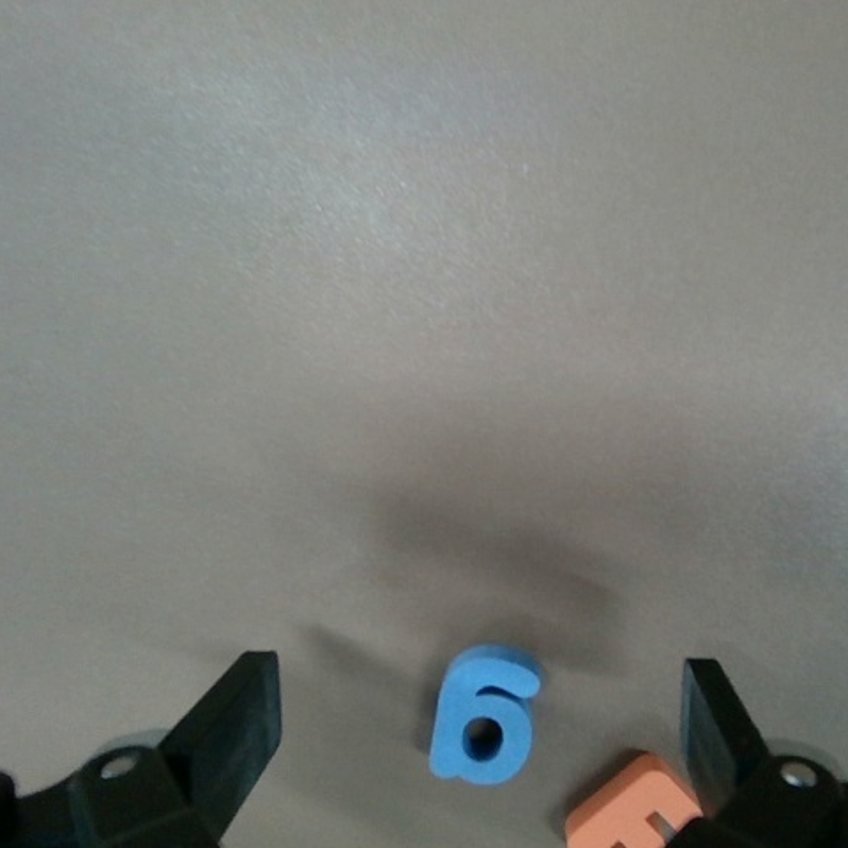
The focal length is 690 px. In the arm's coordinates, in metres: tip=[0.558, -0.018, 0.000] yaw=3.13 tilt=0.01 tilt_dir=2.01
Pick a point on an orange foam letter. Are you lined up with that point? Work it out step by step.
Orange foam letter: at (626, 808)
Going straight down, the gripper lands at: (482, 690)
Gap right in the picture ≈ 0.035 m
Gap up in the picture ≈ -0.032 m
Picture right, in the arm's axes = (cos(yaw), sin(yaw)) = (cos(3.13), sin(3.13)) = (-1.000, 0.012)
Picture up, in the arm's axes = (-sin(yaw), cos(yaw)) = (-0.012, -1.000)
Move = gap right × picture right + gap up × picture up = 0.035 × (-1.000, 0.012) + (-0.032) × (-0.012, -1.000) = (-0.035, 0.032) m
Goal = tip + move = (0.558, -0.018) + (-0.035, 0.032) = (0.523, 0.014) m
Length of the move = √((-0.035)² + 0.032²) = 0.047 m
Lined up (within 0.02 m)? 0.047 ≥ 0.02, so no
